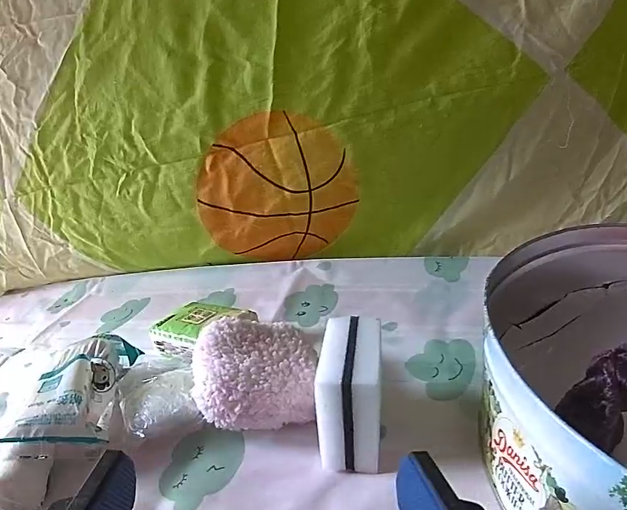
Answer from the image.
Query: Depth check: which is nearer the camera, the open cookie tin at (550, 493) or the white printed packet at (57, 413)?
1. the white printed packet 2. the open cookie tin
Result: 2
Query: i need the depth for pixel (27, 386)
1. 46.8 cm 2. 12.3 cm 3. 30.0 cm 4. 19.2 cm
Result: 3
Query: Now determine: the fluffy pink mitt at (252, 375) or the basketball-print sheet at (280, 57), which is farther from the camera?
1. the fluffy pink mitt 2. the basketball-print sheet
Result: 2
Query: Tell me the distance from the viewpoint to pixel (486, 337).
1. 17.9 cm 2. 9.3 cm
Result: 1
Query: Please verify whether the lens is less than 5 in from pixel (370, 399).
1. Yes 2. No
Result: 2
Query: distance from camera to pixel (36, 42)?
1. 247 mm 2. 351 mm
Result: 2
